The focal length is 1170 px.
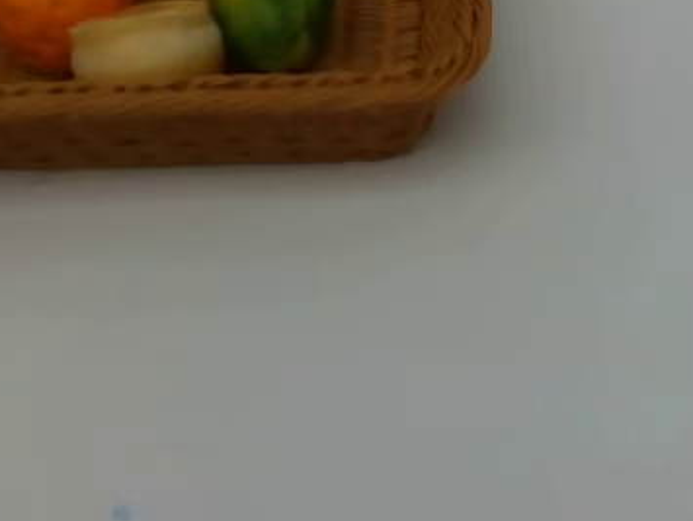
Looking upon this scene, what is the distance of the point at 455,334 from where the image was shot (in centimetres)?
48.2

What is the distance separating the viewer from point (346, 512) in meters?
0.429

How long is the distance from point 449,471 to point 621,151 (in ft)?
0.639

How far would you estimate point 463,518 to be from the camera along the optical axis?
422 mm

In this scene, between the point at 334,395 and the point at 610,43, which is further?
the point at 610,43

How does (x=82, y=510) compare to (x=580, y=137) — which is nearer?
(x=82, y=510)

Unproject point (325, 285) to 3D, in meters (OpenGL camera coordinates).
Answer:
(-0.009, -0.011, -0.508)

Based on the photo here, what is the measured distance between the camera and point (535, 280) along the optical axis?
498 mm

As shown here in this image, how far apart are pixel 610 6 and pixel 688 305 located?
0.216m

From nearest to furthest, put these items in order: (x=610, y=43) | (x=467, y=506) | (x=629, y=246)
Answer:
(x=467, y=506) → (x=629, y=246) → (x=610, y=43)

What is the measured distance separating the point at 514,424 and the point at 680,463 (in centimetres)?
6.2

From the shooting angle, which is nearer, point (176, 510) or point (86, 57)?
point (176, 510)

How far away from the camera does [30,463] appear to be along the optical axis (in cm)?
45.8

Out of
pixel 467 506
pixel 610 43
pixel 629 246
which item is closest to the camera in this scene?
pixel 467 506

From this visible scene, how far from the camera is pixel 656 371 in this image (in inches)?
18.04

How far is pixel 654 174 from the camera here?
0.536 metres

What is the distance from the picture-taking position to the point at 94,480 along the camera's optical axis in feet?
1.475

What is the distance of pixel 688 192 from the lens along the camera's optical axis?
526 mm

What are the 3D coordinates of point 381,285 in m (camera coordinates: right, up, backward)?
(0.015, -0.011, -0.505)

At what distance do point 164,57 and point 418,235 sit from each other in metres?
0.138

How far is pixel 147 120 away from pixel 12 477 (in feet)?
0.544

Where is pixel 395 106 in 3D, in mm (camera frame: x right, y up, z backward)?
(21, 66, -498)

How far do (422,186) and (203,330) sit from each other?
0.409 ft
